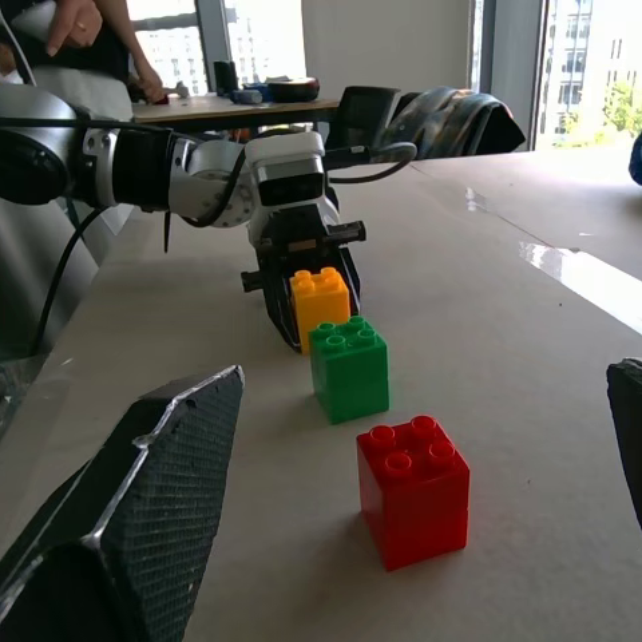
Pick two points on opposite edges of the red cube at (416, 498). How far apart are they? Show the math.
Actual size ≈ 4.7 cm
Opposite edges: (394, 426), (435, 556)
Apparent size = √((435 − 394)² + (556 − 426)²) = 136 px
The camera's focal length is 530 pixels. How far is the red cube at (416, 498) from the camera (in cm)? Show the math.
Depth = focal length × actual size / apparent size = 530 × 4.7 / 136 = 18.3 cm
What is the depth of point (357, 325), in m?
0.261
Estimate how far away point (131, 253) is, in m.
0.484
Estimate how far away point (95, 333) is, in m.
0.348
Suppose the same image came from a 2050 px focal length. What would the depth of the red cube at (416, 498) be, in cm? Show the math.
Depth = focal length × actual size / apparent size = 2050 × 4.7 / 136 = 70.8 cm
